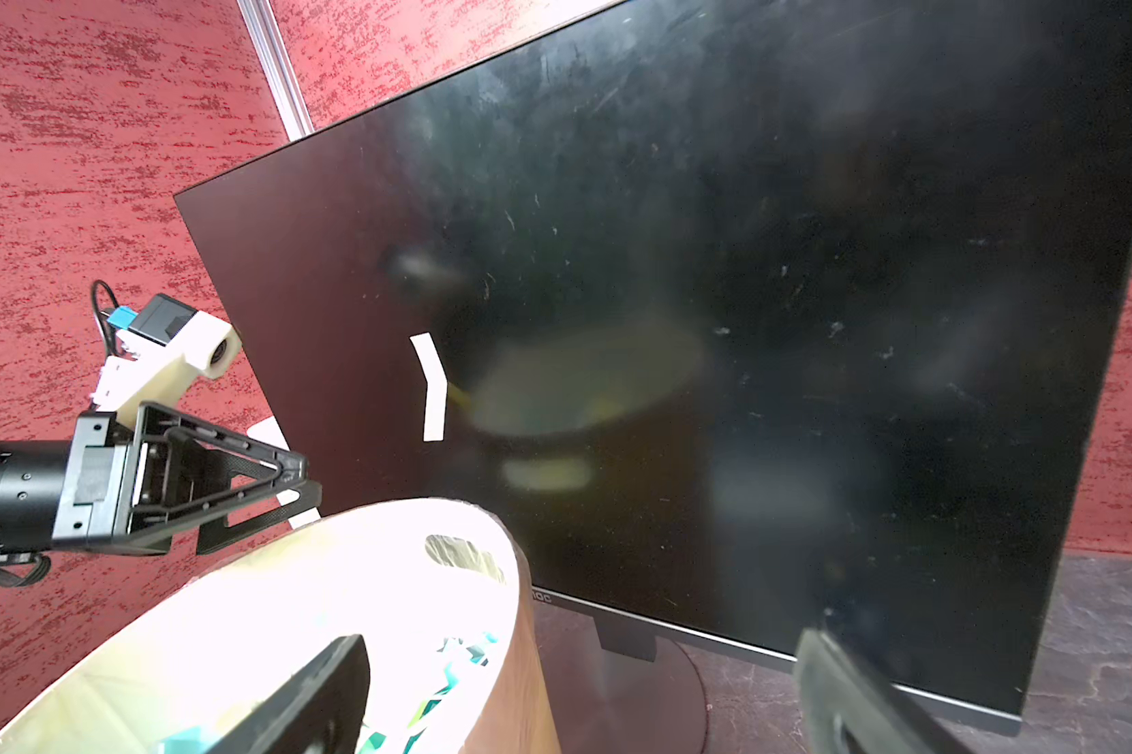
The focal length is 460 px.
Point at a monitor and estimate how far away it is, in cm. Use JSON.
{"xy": [741, 245], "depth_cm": 21.3}
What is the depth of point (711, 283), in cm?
22.6
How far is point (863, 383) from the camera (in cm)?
21.2
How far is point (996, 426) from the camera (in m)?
0.19
